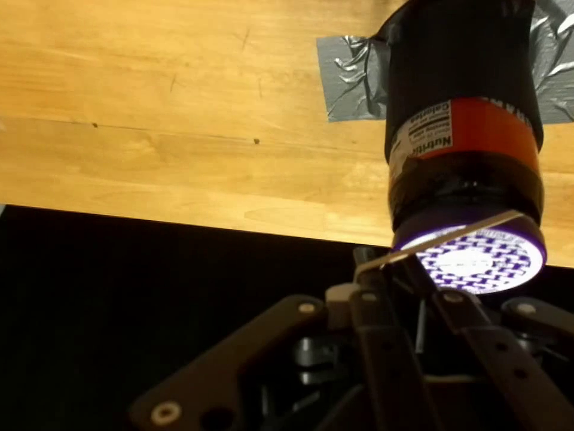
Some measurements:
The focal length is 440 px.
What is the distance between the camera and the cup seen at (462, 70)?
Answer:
21.4 cm
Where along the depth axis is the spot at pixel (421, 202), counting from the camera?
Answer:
19.0 cm
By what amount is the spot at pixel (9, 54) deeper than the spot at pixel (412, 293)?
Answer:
18.0 cm
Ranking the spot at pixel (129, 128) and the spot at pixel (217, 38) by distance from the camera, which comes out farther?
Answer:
the spot at pixel (129, 128)
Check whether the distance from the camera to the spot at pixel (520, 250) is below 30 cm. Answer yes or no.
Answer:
yes
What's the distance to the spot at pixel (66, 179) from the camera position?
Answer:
47.0 cm
